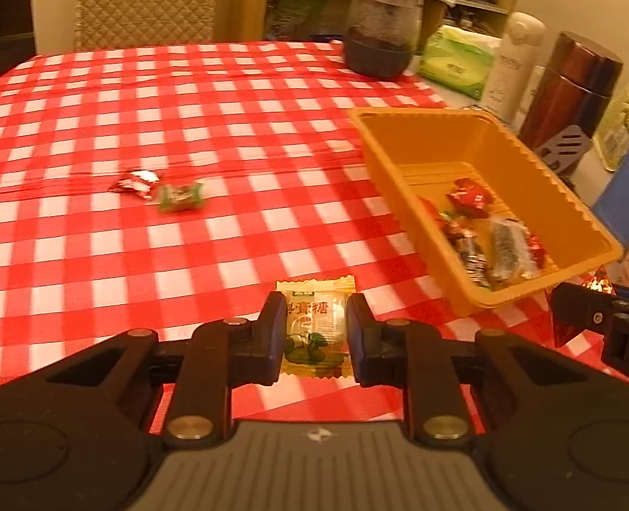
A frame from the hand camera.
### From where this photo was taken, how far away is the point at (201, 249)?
~379 millimetres

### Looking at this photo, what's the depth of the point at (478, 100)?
~719 millimetres

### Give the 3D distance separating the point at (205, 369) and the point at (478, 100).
~772 millimetres

